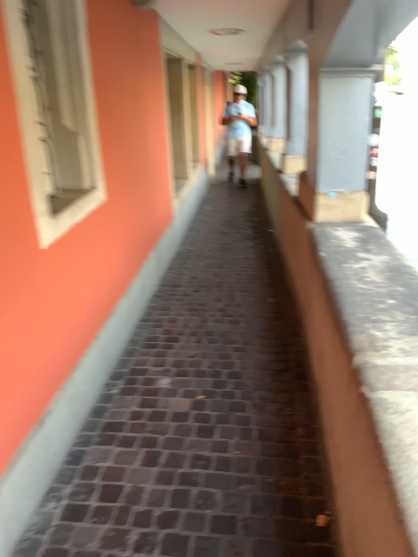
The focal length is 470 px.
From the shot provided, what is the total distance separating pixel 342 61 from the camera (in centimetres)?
240

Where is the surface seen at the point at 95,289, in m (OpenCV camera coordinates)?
(-0.60, 0.07, 2.47)

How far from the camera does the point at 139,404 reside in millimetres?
2322

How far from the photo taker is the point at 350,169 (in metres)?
2.81

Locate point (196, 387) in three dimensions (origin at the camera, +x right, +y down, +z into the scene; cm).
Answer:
(-7, 58, 244)

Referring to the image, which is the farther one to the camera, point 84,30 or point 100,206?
point 100,206

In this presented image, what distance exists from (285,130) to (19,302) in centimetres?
361

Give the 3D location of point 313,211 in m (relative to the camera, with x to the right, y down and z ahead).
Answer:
(0.63, -0.40, 2.86)

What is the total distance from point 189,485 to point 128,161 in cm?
214

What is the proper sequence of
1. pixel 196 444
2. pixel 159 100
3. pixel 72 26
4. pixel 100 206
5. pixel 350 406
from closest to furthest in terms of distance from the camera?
pixel 350 406 → pixel 196 444 → pixel 72 26 → pixel 100 206 → pixel 159 100

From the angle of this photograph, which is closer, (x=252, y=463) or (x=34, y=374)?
(x=34, y=374)

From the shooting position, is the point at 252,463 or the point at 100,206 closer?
the point at 252,463

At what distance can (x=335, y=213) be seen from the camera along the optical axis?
9.44ft

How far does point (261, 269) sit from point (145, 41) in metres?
2.04

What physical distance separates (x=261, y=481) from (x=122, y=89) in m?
2.42

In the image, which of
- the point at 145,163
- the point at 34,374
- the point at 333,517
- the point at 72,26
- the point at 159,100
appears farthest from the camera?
the point at 159,100

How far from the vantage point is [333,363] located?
5.22 ft

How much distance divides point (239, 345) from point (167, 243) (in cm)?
210

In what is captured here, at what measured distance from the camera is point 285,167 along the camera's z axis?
4.51 meters

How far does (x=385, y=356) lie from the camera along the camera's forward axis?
140 cm

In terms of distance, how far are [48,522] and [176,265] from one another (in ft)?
8.95

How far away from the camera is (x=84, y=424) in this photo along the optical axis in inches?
86.3

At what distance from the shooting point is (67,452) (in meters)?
2.01
